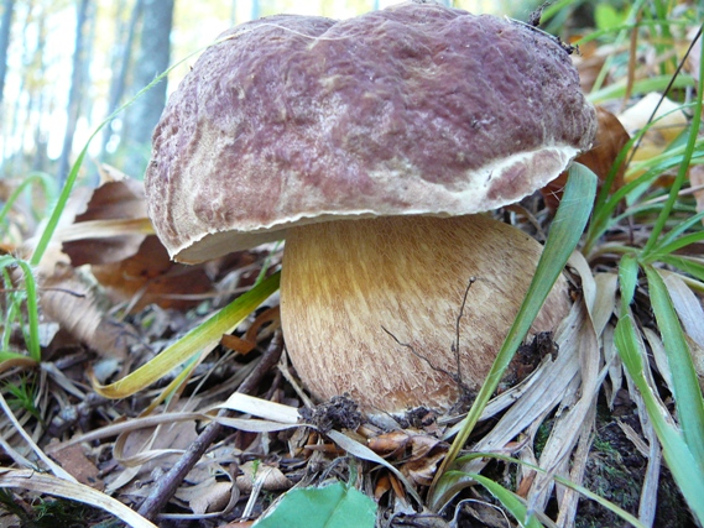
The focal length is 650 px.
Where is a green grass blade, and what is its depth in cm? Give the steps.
Location: (532, 302)
Endpoints: (431, 507), (592, 173)
Apparent size = √((592 − 431)² + (507 − 173)²) = 371 px
Actual size ≈ 8.8 cm
Distance = focal length × actual size ÷ apparent size = 650 × 8.8 ÷ 371 = 15.4 cm
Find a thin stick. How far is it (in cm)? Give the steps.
Location: (206, 437)
Endpoints: (144, 516), (282, 340)
Apparent size = √((282 − 144)² + (516 − 340)²) = 224 px
Actual size ≈ 5.9 cm
Distance = focal length × actual size ÷ apparent size = 650 × 5.9 ÷ 224 = 17.1 cm
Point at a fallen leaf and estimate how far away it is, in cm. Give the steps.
Location: (206, 496)
Endpoints: (177, 497), (230, 493)
Apparent size = √((230 − 177)² + (497 − 493)²) = 53 px
Actual size ≈ 1.4 cm
Distance = focal length × actual size ÷ apparent size = 650 × 1.4 ÷ 53 = 17.2 cm
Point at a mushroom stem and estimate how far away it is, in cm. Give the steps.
Location: (405, 304)
Endpoints: (283, 324), (566, 282)
Apparent size = √((566 − 283)² + (324 − 282)²) = 286 px
Actual size ≈ 7.5 cm
Distance = focal length × actual size ÷ apparent size = 650 × 7.5 ÷ 286 = 17.0 cm
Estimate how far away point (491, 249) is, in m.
0.177
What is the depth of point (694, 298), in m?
0.172
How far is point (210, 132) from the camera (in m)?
0.153
